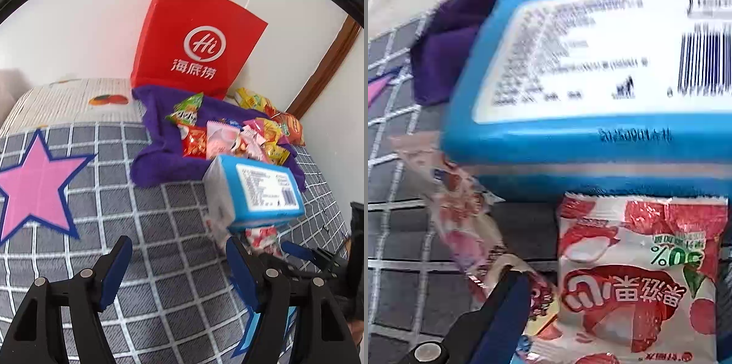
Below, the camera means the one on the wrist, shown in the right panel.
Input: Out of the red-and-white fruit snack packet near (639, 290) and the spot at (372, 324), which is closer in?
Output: Depth-wise, of the red-and-white fruit snack packet near (639, 290) and the spot at (372, 324), the nearer is the red-and-white fruit snack packet near (639, 290).
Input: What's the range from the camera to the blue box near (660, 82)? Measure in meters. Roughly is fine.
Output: The distance between the lens and the blue box near (660, 82) is 0.11m.
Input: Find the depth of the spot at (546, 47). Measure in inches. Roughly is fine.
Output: In this image, the depth of the spot at (546, 47) is roughly 5in.
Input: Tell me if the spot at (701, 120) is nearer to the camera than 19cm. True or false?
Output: true
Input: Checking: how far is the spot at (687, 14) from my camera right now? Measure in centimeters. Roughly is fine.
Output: The spot at (687, 14) appears at a camera distance of 11cm.
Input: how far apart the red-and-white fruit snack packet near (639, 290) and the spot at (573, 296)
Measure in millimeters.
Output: The spot at (573, 296) lies at a distance from the red-and-white fruit snack packet near (639, 290) of about 23mm.
